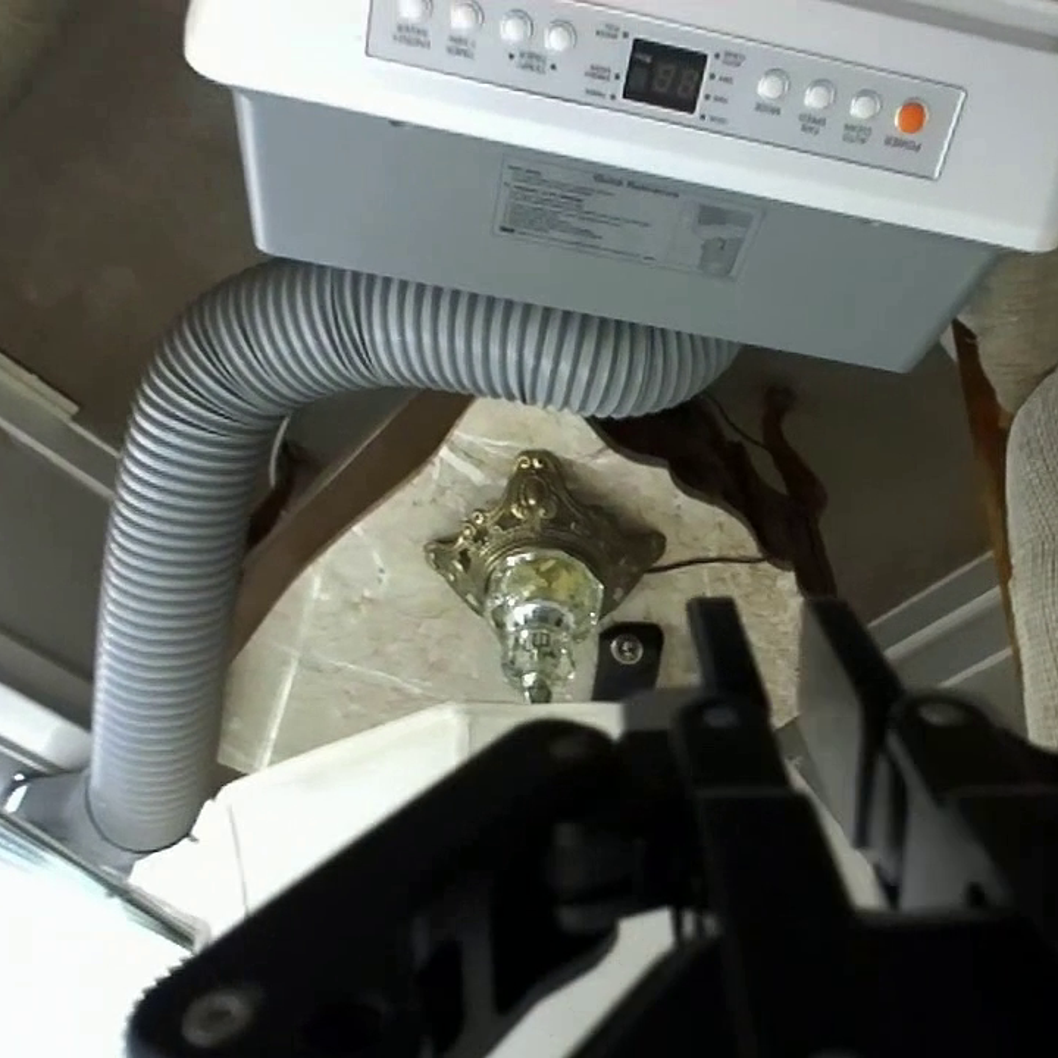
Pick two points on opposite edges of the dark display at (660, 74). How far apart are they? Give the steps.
True size: about 4.0 cm
Edge pixels: (627, 67), (702, 85)
Size in the image = sqrt((702 - 627)^2 + (85 - 67)^2) = 77 px
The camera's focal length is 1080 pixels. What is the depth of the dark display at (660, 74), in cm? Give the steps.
Distance = focal length * true size / size in the image = 1080 * 4.0 / 77 = 56.1 cm
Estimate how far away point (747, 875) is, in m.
0.093
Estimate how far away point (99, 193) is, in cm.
144.9
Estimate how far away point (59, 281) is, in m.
1.534
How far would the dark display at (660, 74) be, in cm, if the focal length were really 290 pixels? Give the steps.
Distance = focal length * true size / size in the image = 290 * 4.0 / 77 = 15.1 cm
